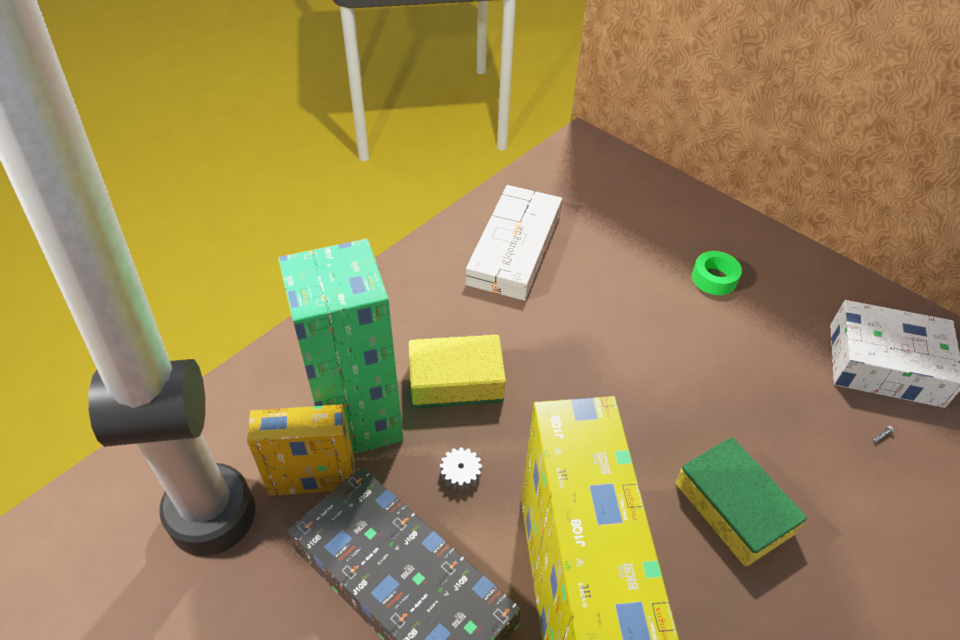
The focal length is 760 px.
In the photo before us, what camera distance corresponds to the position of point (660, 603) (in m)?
0.471

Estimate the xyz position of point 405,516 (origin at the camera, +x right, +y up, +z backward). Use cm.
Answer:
(-6.1, -16.2, -63.0)

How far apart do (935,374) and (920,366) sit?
0.014 metres

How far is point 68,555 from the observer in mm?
644

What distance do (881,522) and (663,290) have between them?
12.41 inches

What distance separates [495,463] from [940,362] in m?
0.445

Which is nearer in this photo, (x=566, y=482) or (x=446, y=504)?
(x=566, y=482)

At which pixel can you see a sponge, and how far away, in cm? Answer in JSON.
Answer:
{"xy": [740, 501], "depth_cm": 65.3}

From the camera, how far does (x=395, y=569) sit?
601 millimetres

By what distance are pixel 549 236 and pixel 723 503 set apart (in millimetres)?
372

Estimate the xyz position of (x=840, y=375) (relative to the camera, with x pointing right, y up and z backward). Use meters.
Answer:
(0.360, -0.055, -0.761)

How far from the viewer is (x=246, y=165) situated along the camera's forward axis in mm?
2039

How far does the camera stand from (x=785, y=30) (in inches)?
31.21

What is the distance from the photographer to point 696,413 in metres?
0.749

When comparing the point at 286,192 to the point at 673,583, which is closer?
the point at 673,583

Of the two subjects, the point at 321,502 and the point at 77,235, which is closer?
the point at 77,235

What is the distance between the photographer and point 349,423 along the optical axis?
672 millimetres

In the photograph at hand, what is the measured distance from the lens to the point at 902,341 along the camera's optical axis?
0.759m
